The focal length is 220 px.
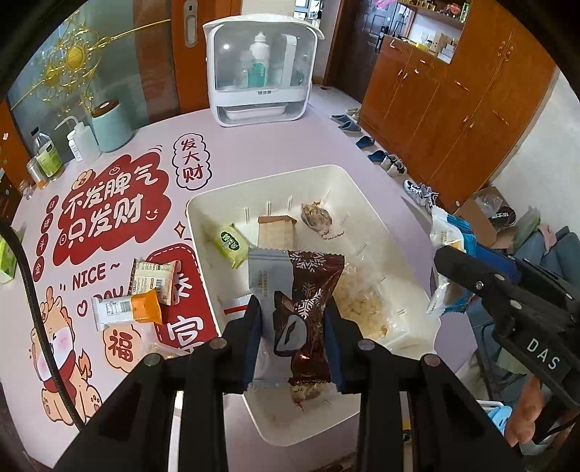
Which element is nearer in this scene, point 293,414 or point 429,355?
point 429,355

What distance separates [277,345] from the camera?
0.346ft

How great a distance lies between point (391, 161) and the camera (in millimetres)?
1607

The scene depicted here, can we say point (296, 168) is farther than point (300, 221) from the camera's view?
Yes

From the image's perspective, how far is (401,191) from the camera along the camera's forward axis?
5.066 feet

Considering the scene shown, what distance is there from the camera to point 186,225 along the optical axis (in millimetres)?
351

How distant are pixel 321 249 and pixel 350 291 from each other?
0.353ft

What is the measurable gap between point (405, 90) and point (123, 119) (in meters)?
1.895

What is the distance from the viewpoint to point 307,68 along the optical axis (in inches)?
16.28

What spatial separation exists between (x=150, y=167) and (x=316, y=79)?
123.36 inches

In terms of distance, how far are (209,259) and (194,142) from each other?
0.332m

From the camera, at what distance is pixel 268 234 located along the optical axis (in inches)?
13.40

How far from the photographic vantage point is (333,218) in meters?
0.387

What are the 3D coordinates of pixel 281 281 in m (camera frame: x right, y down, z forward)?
(-0.003, 0.018, 0.114)

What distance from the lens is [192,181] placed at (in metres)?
0.401

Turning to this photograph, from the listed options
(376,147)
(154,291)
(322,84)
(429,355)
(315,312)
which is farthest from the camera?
(322,84)

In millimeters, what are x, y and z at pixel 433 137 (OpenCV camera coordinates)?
(1104, -830, 1291)

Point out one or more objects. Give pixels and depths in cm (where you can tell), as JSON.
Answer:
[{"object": "grey packet", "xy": [267, 275], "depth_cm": 11.4}, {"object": "tan cracker pack", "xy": [275, 231], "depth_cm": 34.1}, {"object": "worktop", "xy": [290, 144], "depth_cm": 48.8}, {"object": "white bin", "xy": [202, 231]}, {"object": "pale barcoded packet", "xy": [152, 280], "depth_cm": 28.1}, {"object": "small green packet", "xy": [231, 244], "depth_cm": 32.2}]
